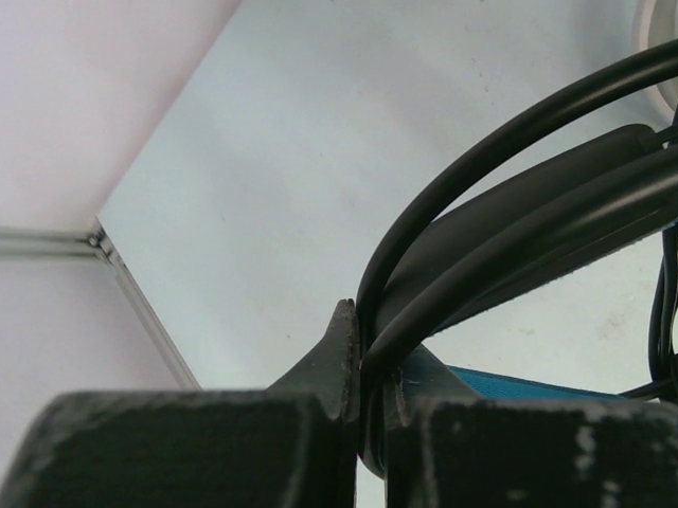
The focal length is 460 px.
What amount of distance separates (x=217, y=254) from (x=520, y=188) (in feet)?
1.677

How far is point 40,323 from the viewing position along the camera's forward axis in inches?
22.99

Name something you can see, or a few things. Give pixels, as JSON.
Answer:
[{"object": "headband", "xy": [522, 212]}]

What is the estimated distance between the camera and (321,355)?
0.097 meters

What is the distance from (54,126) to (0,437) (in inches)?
13.18

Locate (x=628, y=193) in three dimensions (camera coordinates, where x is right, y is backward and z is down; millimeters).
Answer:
(40, -59, -8)

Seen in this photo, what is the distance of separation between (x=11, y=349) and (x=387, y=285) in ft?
1.908

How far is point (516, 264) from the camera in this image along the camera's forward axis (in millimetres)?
67

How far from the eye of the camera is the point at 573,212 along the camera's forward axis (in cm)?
6.2

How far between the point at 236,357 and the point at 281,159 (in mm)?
234

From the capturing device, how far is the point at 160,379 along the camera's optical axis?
2.072 feet

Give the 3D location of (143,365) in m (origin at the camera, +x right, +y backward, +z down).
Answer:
(-0.260, -0.633, 0.150)

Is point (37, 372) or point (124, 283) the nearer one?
point (37, 372)

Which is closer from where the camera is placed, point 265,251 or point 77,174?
point 265,251

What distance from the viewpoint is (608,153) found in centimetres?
7.3

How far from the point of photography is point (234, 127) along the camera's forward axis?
55.5 cm

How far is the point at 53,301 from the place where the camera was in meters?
0.619

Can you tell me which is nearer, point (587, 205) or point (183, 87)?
point (587, 205)
